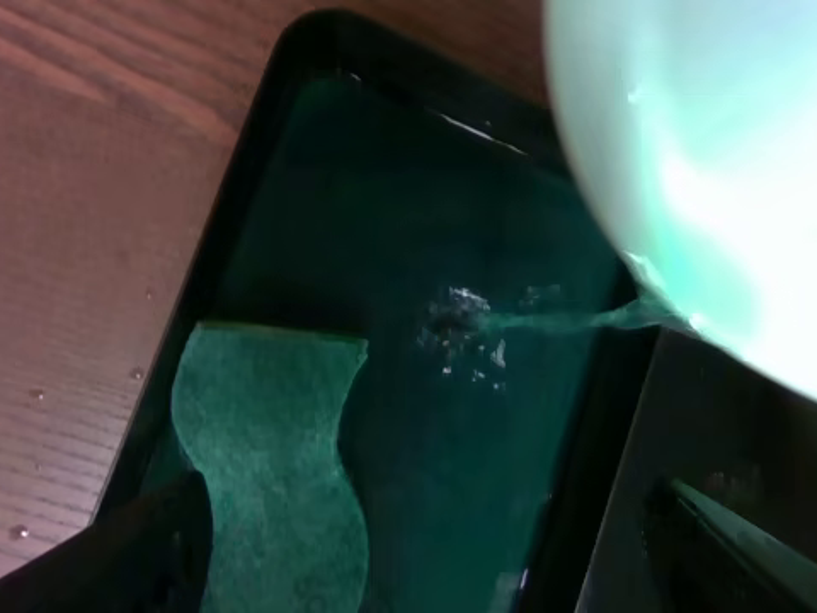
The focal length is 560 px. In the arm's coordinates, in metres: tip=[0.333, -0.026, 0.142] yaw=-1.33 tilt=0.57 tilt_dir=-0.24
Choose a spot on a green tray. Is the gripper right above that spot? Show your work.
Green tray: at (441, 222)
Going straight down, the gripper lands at: (333, 405)
Error right in the image ~ 0.050 m
Error up in the image ~ 0.079 m
Image right, in the arm's axes = (cos(yaw), sin(yaw)) = (cos(-1.33), sin(-1.33)) = (0.238, -0.971)
Image up, in the arm's axes = (-sin(yaw), cos(yaw)) = (0.971, 0.238)
Move = error right * image right + error up * image up = 0.050 * (0.238, -0.971) + 0.079 * (0.971, 0.238) = (0.089, -0.030) m
Goal = tip + move = (0.333, -0.026) + (0.089, -0.030) = (0.422, -0.056) m
Length of the move = sqrt(0.089**2 + (-0.030)**2) = 0.094 m
Lined up (within 0.02 m)? 0.094 >= 0.02, so no
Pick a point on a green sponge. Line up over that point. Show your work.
Green sponge: at (271, 452)
Going straight down, the gripper lands at: (333, 405)
Error right in the image ~ -0.024 m
Error up in the image ~ -0.018 m
Image right, in the arm's axes = (cos(yaw), sin(yaw)) = (cos(-1.33), sin(-1.33)) = (0.238, -0.971)
Image up, in the arm's axes = (-sin(yaw), cos(yaw)) = (0.971, 0.238)
Move = error right * image right + error up * image up = -0.024 * (0.238, -0.971) + (-0.018) * (0.971, 0.238) = (-0.023, 0.019) m
Goal = tip + move = (0.333, -0.026) + (-0.023, 0.019) = (0.310, -0.007) m
Length of the move = sqrt((-0.023)**2 + 0.019**2) = 0.030 m
Lined up before moving (within 0.02 m)? 0.030 >= 0.02, so no
